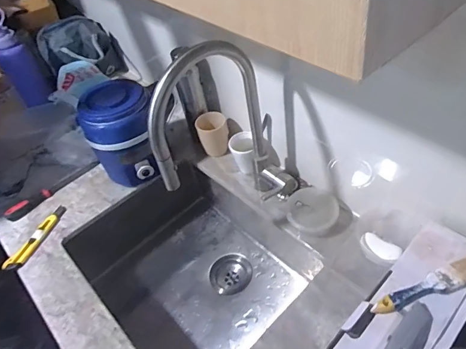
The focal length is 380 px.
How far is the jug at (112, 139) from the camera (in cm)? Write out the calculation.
Edge pixels: (121, 78), (122, 185)
Actual size across the line of sight ~ 26.9 cm
Apparent size = sqrt((122 - 121)**2 + (185 - 78)**2) = 107 px
Depth = focal length * actual size / apparent size = 380 * 26.9 / 107 = 95.5 cm
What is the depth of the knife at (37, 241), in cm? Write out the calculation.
Edge pixels: (66, 207), (7, 270)
Actual size across the line of sight ~ 19.6 cm
Apparent size = sqrt((66 - 7)**2 + (270 - 207)**2) = 86 px
Depth = focal length * actual size / apparent size = 380 * 19.6 / 86 = 86.6 cm
